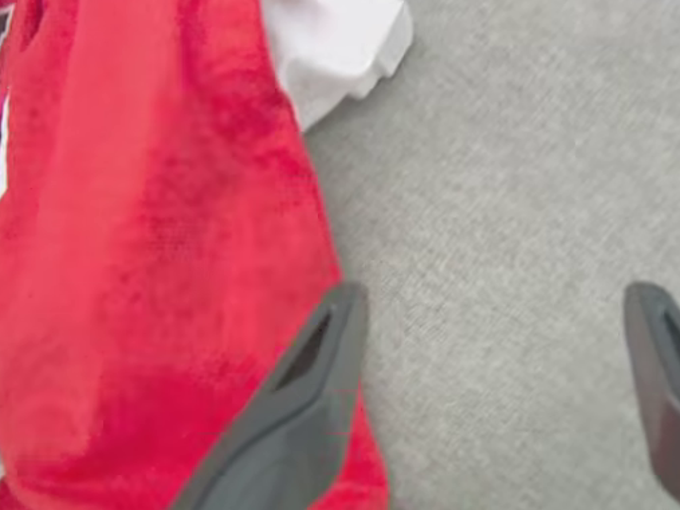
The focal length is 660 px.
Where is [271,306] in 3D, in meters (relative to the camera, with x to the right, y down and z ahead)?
(-0.018, 0.014, 0.185)

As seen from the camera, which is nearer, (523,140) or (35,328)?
(35,328)

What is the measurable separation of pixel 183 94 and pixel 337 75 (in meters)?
0.066

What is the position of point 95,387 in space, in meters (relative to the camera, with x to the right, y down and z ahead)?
(-0.056, 0.031, 0.169)

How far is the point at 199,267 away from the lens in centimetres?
18.4

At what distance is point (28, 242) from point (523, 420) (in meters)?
0.151

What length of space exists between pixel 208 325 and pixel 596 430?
0.123m

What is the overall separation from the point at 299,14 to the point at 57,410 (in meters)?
0.140

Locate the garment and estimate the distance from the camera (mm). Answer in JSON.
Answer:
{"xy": [86, 192], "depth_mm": 181}

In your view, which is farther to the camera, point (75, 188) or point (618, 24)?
point (618, 24)

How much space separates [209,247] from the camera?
185 millimetres

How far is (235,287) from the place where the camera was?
186mm

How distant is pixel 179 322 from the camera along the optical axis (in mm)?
179

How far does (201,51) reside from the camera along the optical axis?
0.609ft

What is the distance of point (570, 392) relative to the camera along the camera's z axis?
0.205 m

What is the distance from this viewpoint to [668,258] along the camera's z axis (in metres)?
0.216

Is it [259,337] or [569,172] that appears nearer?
[259,337]

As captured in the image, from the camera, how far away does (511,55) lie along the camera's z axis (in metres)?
0.252
